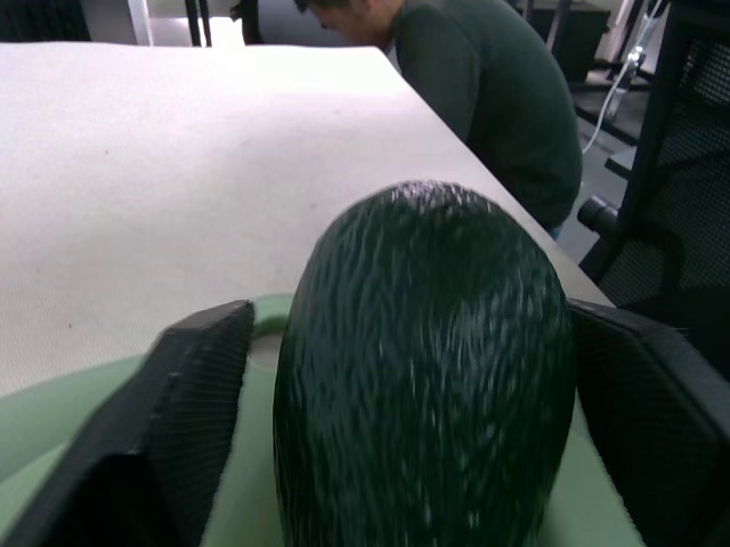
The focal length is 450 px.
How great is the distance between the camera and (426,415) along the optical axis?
65 millimetres

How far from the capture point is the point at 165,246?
17.1cm

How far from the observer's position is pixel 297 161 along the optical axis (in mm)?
239

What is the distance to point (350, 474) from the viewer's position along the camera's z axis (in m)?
0.06

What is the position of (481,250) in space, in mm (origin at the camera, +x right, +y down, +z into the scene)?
(21, -5, 79)

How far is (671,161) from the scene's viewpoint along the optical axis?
16.48 inches

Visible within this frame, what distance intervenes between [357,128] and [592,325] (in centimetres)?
22.9

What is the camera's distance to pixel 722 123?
0.36m

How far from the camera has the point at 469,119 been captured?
67.2 cm

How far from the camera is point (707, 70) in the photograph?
35.6 cm

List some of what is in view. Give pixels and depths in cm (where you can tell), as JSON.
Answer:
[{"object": "avocado", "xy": [422, 366], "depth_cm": 6.7}, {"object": "black chair", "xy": [683, 171]}]

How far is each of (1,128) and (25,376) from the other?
8.11 inches

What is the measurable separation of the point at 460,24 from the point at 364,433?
2.277ft

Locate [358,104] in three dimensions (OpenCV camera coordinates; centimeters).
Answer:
(-0.5, -12.5, 32.4)

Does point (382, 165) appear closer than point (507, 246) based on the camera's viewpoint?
No

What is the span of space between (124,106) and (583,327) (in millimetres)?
307

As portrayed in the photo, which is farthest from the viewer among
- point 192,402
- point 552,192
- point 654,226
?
point 552,192

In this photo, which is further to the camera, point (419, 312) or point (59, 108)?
point (59, 108)
